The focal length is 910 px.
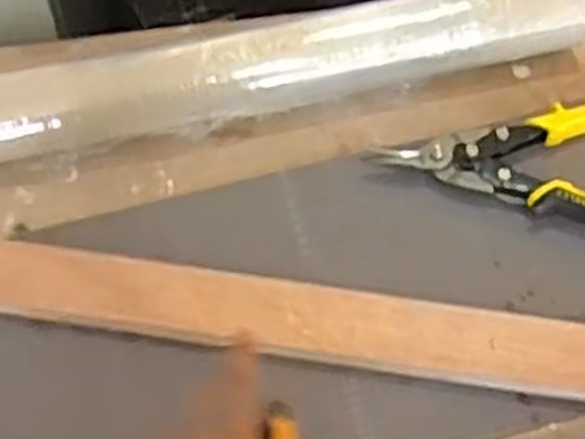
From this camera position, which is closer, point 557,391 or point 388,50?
point 557,391

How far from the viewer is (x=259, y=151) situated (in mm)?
762

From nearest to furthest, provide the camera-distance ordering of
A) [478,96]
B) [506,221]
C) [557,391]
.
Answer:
1. [557,391]
2. [506,221]
3. [478,96]

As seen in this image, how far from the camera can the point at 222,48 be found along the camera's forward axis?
72.3cm

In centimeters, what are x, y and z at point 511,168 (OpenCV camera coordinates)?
(17.1, -4.0, 72.0)

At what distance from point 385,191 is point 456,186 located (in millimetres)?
56

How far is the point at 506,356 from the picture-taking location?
638 mm

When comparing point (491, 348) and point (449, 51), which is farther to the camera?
point (449, 51)

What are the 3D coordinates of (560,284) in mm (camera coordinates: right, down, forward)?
(197, 48, 677)

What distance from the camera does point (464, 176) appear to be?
71.8 cm

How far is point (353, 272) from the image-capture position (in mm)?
691

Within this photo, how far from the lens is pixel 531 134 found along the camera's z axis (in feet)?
2.40

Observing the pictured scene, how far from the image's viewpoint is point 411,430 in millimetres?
623

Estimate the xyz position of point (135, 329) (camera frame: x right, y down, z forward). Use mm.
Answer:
(-114, 80, 657)

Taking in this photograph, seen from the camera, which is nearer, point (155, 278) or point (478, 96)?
point (155, 278)

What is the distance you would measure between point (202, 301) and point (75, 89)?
0.691ft

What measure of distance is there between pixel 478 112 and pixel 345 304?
0.729ft

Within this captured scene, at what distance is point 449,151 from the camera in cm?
72.1

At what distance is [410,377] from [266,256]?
146 mm

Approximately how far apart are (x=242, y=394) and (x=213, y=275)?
0.15 metres

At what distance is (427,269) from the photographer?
694 millimetres

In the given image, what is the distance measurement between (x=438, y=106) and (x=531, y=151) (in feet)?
0.29

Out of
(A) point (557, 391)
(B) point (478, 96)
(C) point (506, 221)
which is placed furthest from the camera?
(B) point (478, 96)
